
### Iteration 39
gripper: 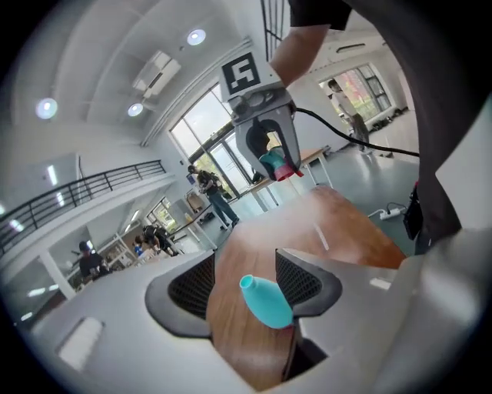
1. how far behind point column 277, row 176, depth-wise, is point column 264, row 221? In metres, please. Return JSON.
{"result_m": 0.41}
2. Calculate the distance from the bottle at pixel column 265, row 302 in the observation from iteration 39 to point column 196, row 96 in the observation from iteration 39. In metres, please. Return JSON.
{"result_m": 5.08}
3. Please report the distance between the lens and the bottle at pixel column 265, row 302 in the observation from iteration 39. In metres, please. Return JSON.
{"result_m": 0.14}

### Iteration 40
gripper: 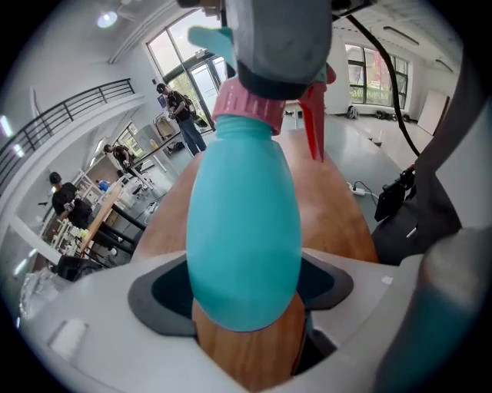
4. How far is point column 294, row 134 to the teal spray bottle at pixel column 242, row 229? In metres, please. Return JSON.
{"result_m": 0.50}
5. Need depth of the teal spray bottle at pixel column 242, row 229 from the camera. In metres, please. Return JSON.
{"result_m": 0.06}

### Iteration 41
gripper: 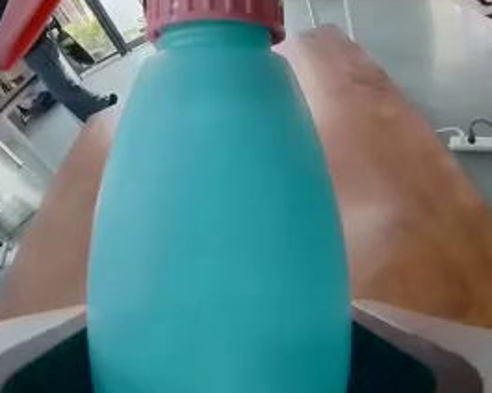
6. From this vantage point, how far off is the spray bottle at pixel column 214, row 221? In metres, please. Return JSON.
{"result_m": 0.07}

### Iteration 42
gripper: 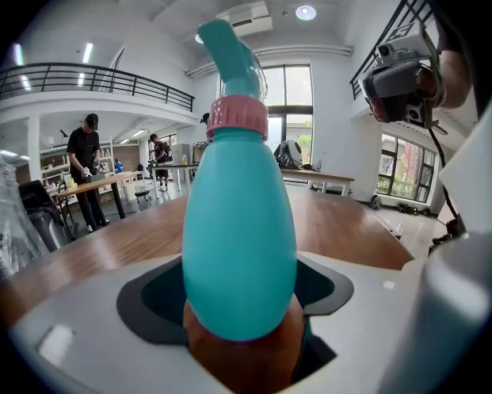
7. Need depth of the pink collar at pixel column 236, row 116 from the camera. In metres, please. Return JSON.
{"result_m": 0.08}
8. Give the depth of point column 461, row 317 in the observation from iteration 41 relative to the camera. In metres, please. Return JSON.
{"result_m": 0.16}
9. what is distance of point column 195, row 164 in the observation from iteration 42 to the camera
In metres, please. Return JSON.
{"result_m": 2.06}
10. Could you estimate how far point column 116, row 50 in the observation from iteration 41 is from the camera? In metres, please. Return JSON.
{"result_m": 3.58}
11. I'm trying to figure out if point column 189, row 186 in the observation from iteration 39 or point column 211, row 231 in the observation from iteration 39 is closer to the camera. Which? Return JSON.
{"result": "point column 211, row 231 in the observation from iteration 39"}
